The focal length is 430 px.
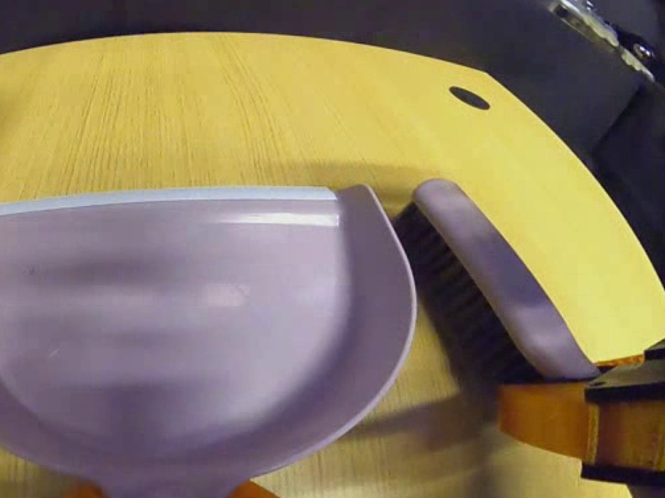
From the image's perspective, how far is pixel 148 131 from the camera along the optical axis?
24.5cm

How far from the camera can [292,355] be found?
163 millimetres

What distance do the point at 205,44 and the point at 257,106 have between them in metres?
0.139

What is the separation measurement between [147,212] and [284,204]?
2.43 inches

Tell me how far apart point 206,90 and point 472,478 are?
320 mm

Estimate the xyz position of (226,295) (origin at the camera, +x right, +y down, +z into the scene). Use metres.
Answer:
(-0.044, 0.022, 0.170)

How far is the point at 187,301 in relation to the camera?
0.535 feet

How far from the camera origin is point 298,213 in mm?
196

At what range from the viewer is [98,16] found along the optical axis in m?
0.314

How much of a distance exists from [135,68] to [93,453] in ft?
1.085

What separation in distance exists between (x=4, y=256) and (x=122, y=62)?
10.03 inches

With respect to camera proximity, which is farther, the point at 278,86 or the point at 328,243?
the point at 278,86

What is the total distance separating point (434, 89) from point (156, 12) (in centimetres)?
27.7

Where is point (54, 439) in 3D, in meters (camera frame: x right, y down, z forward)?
(-0.089, 0.072, 0.104)

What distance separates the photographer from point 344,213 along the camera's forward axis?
8.04 inches

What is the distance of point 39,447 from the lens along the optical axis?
0.093 m

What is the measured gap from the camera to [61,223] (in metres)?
0.155

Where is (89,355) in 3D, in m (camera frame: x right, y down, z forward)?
(-0.091, 0.046, 0.136)

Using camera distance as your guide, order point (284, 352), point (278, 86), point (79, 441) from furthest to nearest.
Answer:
point (278, 86)
point (284, 352)
point (79, 441)

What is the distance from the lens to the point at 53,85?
0.268 m

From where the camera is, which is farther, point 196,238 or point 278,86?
point 278,86

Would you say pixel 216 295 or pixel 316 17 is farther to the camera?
pixel 316 17

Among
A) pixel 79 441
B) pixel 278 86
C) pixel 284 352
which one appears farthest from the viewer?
pixel 278 86
